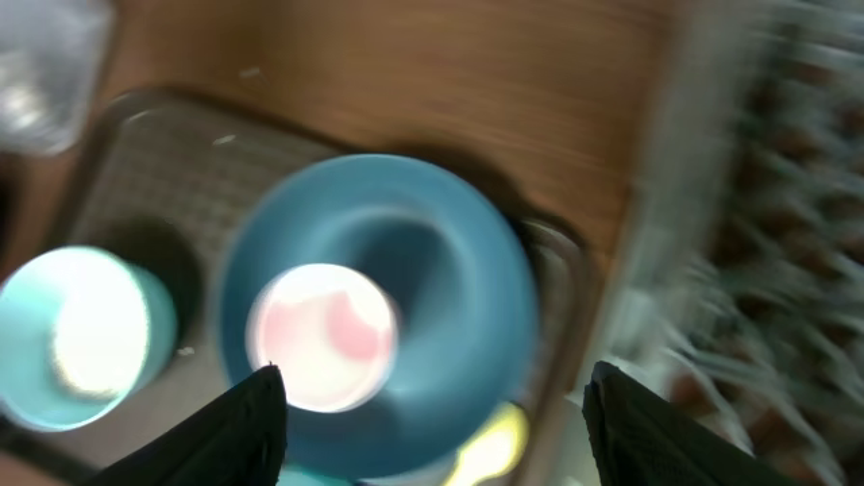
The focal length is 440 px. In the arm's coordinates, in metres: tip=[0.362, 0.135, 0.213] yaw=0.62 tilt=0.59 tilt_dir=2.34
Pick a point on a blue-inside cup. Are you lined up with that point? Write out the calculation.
Blue-inside cup: at (73, 270)
Going straight down, the gripper lands at: (460, 338)
Gap right in the image ~ -0.273 m
Gap up in the image ~ 0.045 m
Image right, in the arm's axes = (cos(yaw), sin(yaw)) = (cos(0.62), sin(0.62)) = (0.814, 0.581)
Image up, in the arm's axes = (-sin(yaw), cos(yaw)) = (-0.581, 0.814)
Move = gap right * image right + gap up * image up = -0.273 * (0.814, 0.581) + 0.045 * (-0.581, 0.814) = (-0.248, -0.122) m
Goal = tip + move = (0.362, 0.135) + (-0.248, -0.122) = (0.114, 0.013) m
Distance to move = sqrt((-0.248)**2 + (-0.122)**2) = 0.276 m
Lined up (within 0.02 m)? 0.276 >= 0.02, so no
